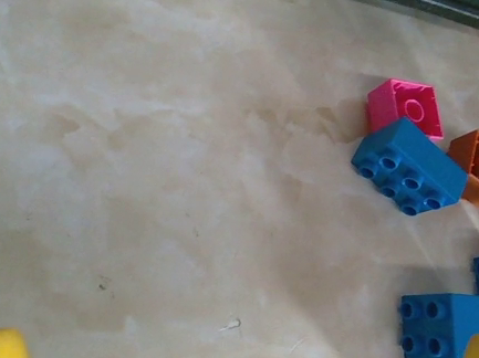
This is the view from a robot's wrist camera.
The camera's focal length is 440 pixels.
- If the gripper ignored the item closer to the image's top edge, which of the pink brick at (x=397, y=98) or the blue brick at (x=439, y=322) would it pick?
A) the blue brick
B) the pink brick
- A
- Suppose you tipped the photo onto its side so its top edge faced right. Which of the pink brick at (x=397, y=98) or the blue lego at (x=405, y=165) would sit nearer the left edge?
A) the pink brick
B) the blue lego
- B
